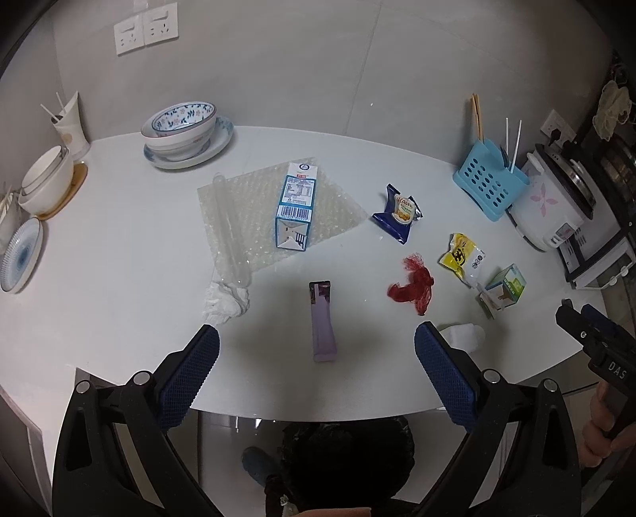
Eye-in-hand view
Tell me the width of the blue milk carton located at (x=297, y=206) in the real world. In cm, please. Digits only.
4.4

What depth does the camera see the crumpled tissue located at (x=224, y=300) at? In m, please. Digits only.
0.287

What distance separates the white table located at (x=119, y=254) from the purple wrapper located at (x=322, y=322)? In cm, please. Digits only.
32.4

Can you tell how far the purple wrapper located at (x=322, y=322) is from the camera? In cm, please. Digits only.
29.2

